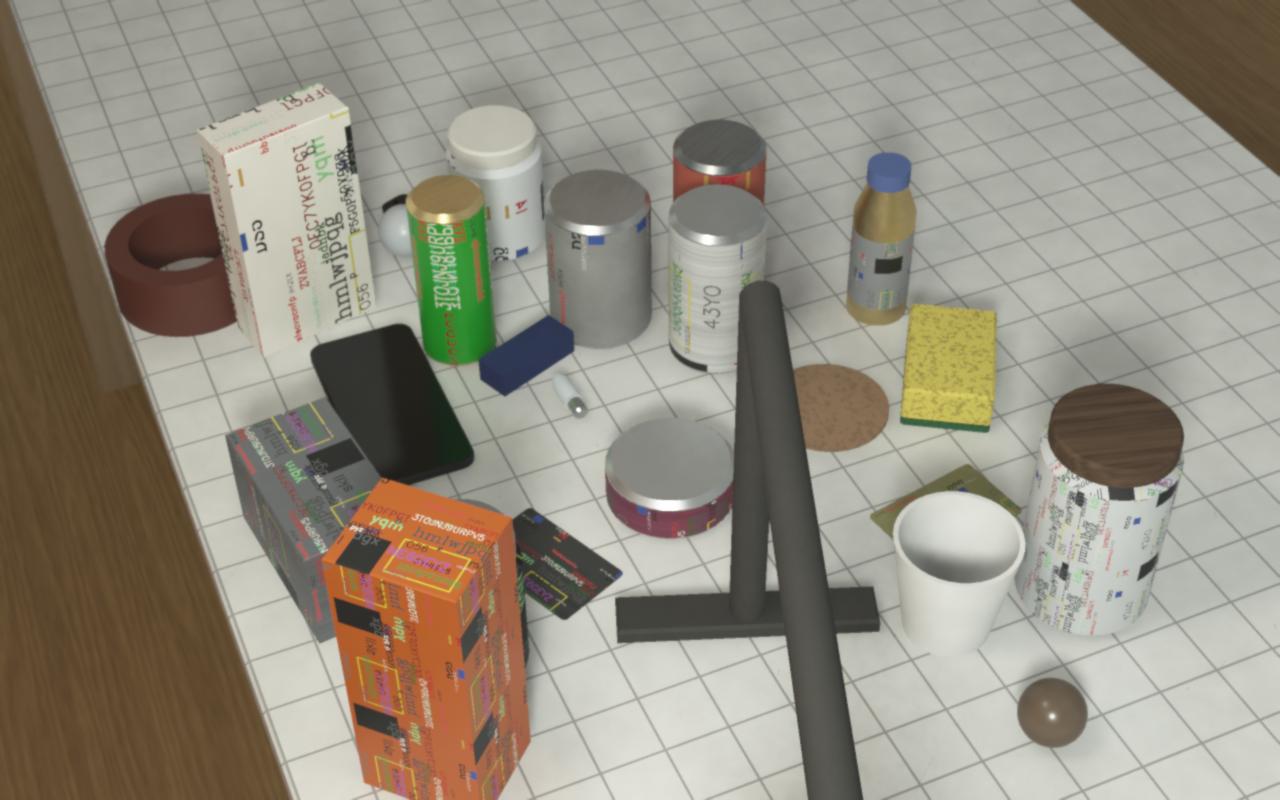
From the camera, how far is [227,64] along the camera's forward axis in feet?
5.25

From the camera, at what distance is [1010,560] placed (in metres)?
1.09

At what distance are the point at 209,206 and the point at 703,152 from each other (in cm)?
37.6

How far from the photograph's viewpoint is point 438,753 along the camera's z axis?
990 mm

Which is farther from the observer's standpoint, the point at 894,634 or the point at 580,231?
the point at 580,231

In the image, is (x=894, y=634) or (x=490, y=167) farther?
(x=490, y=167)

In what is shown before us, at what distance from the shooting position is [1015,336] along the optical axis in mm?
1323

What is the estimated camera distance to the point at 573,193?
127.1cm

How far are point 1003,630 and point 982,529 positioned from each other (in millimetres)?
66

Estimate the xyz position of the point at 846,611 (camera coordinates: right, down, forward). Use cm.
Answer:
(12.6, 12.9, 111.8)

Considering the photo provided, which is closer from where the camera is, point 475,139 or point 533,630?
point 533,630

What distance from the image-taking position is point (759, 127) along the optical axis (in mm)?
1521

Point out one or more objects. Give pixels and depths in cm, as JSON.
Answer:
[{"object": "jar", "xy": [1099, 508], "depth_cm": 103.8}, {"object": "bottle", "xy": [882, 242], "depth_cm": 128.2}]

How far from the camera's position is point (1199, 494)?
1204 mm

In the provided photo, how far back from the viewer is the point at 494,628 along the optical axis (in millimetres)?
954

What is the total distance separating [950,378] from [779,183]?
0.29 meters

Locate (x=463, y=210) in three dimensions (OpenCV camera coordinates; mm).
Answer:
(-117, -126, 1218)

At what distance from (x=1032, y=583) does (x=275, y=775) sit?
3.342 ft
